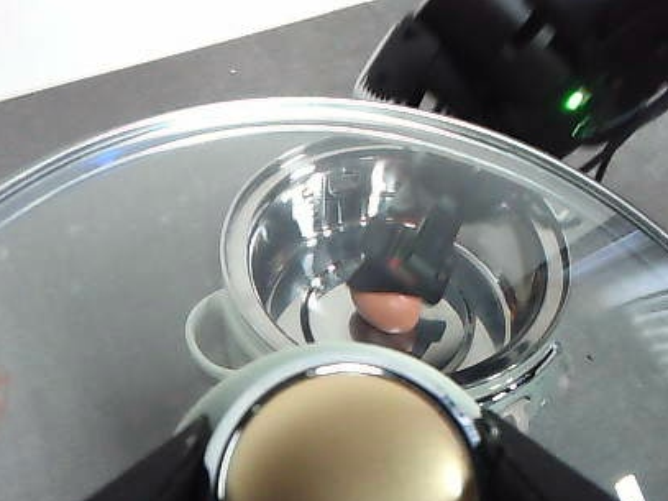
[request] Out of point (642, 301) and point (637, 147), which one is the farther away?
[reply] Point (637, 147)
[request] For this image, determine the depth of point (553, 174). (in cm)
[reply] ~20.0 cm
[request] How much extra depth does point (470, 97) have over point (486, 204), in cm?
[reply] ~16.2 cm
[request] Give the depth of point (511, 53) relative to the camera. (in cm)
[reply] ~34.4 cm
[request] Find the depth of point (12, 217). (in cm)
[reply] ~18.7 cm
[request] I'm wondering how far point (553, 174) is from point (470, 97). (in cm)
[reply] ~17.4 cm
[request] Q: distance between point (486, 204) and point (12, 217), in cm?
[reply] ~12.2 cm
